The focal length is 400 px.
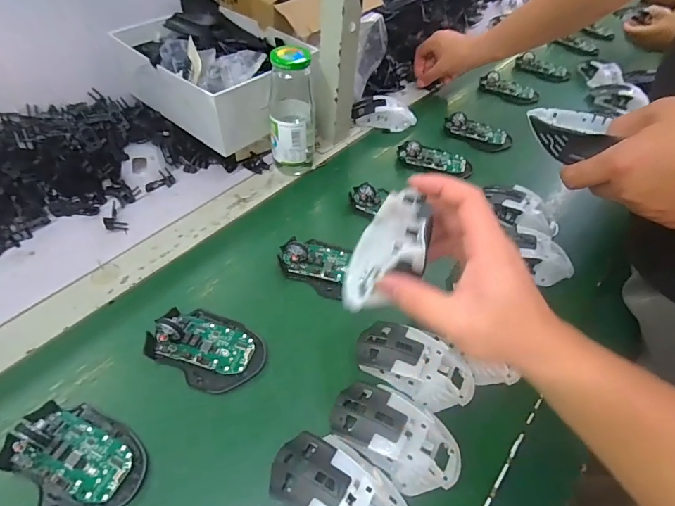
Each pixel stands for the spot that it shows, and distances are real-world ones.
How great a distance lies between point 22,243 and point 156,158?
19.3 cm

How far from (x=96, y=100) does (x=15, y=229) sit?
225 mm

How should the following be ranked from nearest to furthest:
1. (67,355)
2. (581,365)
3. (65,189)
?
(581,365)
(67,355)
(65,189)

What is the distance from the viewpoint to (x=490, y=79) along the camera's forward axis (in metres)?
0.785

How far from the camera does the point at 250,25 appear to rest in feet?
2.038

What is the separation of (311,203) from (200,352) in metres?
0.259

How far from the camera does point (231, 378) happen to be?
1.241ft

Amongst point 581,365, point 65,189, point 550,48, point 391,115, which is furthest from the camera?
point 550,48

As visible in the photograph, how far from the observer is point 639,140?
0.987ft

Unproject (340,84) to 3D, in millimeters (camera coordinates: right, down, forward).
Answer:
(4, -238, 562)

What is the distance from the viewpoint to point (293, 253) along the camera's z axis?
466 mm

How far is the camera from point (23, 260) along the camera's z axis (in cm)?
45.5

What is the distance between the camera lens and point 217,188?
570 mm

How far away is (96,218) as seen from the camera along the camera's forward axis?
499 millimetres

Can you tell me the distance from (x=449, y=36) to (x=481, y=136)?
0.617ft

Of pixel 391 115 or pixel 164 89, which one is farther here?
pixel 391 115

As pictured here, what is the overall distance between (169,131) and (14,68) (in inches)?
7.51

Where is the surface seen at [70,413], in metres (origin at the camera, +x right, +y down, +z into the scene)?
(-0.236, 0.142, 0.348)

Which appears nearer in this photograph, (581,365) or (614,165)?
(581,365)

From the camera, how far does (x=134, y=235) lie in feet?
1.632

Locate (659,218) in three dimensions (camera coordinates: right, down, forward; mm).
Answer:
(255, -27, 314)

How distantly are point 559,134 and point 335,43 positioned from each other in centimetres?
31.2

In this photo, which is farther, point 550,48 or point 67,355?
point 550,48
